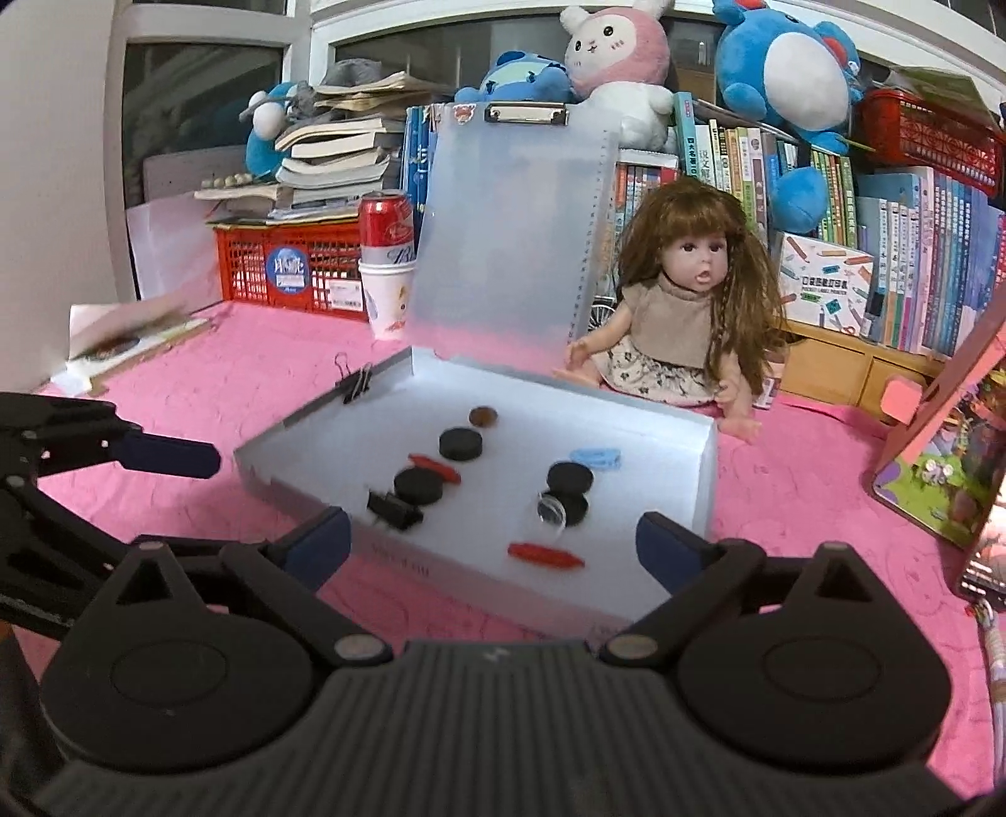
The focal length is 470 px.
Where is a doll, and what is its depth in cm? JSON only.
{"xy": [686, 315], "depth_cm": 42.6}
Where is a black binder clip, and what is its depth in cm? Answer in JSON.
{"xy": [393, 506], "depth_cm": 28.0}
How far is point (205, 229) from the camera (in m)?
0.669
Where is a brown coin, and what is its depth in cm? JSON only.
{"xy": [483, 415], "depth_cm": 38.9}
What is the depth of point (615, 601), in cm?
23.7
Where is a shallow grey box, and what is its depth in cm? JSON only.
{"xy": [441, 566], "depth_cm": 22.6}
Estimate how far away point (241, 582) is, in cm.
7.0
